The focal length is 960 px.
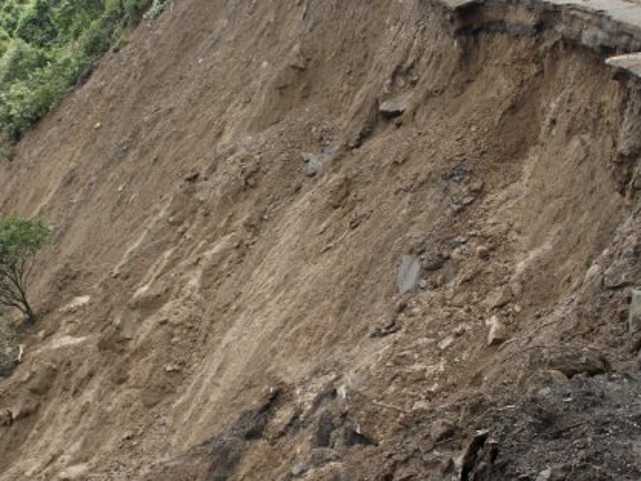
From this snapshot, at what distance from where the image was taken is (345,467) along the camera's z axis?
6.44 meters

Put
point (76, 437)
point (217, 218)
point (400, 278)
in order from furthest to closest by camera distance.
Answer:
point (217, 218), point (76, 437), point (400, 278)

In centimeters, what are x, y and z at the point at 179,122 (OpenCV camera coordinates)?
(-280, -234, 1899)

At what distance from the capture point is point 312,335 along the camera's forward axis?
35.4 feet

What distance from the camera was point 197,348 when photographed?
42.4ft

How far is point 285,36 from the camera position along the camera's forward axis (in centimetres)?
1827

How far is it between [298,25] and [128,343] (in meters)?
7.36

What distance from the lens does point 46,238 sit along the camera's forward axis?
17.5m

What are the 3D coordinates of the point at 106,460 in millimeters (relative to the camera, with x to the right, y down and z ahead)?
(-2562, 2631, 11562)

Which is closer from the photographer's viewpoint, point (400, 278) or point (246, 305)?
point (400, 278)

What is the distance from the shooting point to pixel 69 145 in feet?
73.3

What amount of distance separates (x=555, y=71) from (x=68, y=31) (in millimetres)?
25638

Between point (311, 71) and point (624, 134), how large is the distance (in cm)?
872

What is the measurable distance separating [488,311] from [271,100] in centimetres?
915

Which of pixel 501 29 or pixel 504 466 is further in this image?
pixel 501 29

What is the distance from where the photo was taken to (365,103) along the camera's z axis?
14464 mm

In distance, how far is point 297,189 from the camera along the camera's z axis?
14.5 meters

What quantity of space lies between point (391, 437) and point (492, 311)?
7.03 ft

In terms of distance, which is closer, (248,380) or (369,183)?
(248,380)

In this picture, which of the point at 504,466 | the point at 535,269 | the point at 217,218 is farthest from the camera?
the point at 217,218

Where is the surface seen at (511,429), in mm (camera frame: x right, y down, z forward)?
(980, 972, 4989)

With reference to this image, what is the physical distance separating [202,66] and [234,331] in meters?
9.77

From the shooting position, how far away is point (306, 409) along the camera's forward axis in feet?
28.4
